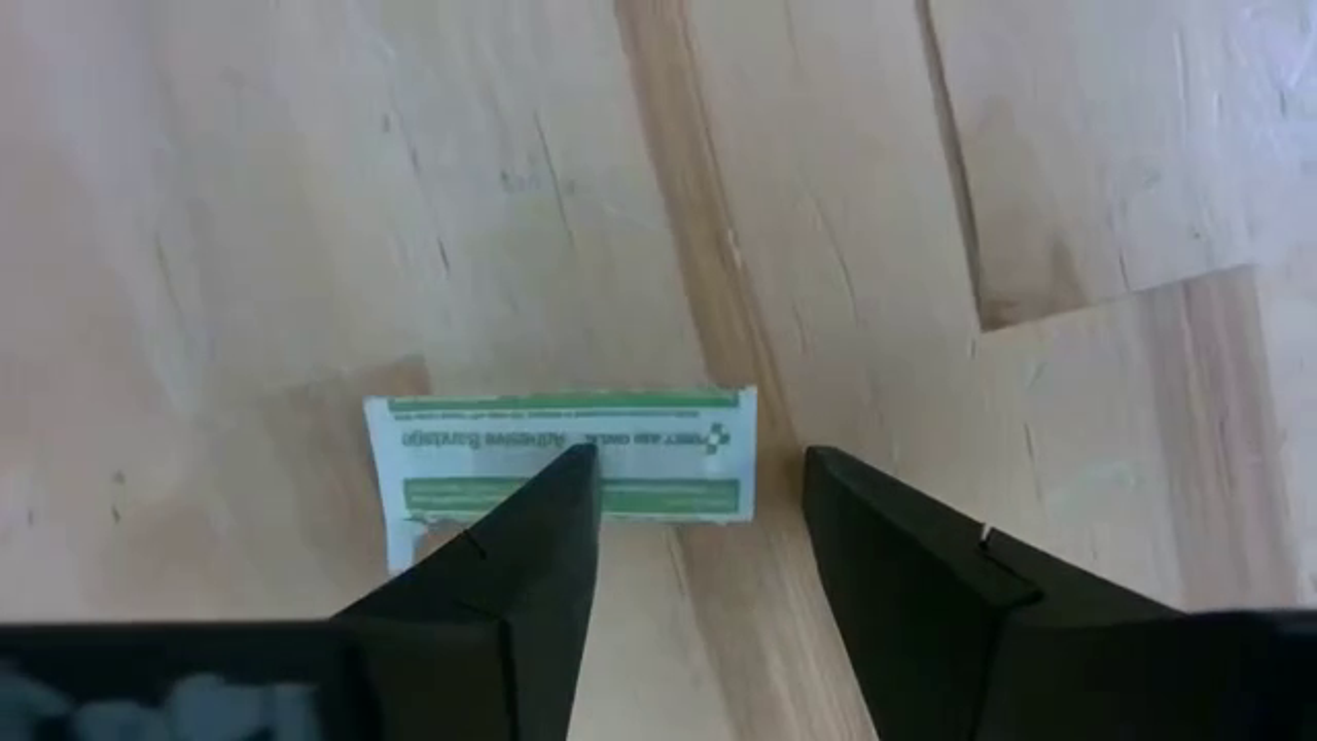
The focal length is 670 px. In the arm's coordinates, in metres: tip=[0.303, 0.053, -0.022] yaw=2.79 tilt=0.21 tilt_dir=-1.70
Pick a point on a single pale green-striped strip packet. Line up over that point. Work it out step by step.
Single pale green-striped strip packet: at (671, 464)
Where the gripper would land: (720, 485)
Gap right in the picture ≈ -0.008 m
Gap up in the picture ≈ 0.007 m
Picture right, in the arm's axes = (cos(yaw), sin(yaw)) = (cos(2.79), sin(2.79)) = (-0.939, 0.344)
Picture up, in the arm's axes = (-sin(yaw), cos(yaw)) = (-0.344, -0.939)
Move = gap right × picture right + gap up × picture up = -0.008 × (-0.939, 0.344) + 0.007 × (-0.344, -0.939) = (0.005, -0.009) m
Goal = tip + move = (0.303, 0.053) + (0.005, -0.009) = (0.308, 0.044) m
Distance to move = √(0.005² + (-0.009)²) = 0.010 m
Lined up to begin with (within 0.02 m)? 0.010 < 0.02, so yes
